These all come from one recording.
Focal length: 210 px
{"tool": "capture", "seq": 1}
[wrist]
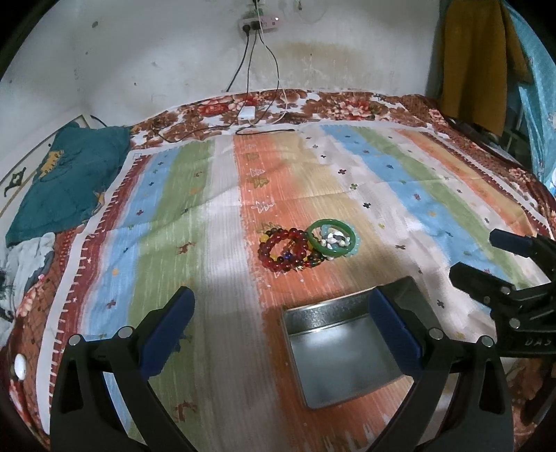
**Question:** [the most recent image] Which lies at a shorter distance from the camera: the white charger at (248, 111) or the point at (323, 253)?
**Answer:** the point at (323, 253)

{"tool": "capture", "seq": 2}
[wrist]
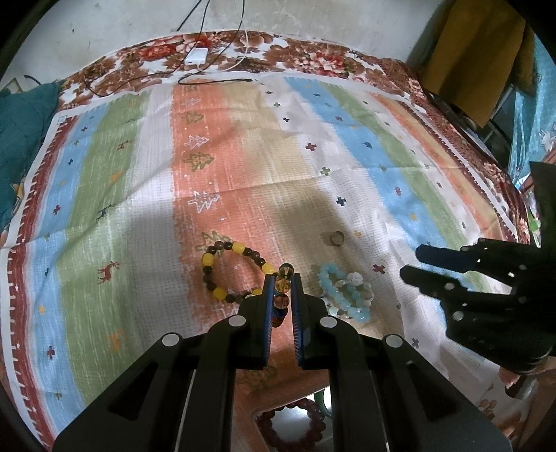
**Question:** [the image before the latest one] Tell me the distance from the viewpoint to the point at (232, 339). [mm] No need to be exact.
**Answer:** 212 mm

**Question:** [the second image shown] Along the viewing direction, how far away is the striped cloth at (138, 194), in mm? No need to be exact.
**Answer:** 230 mm

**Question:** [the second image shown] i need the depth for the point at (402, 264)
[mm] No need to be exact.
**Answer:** 274 mm

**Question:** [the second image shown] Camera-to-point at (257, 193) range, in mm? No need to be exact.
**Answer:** 285 mm

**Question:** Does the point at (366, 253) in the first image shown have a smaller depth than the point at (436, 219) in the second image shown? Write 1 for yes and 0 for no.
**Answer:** 1

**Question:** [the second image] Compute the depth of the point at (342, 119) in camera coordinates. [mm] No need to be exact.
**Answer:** 451 mm

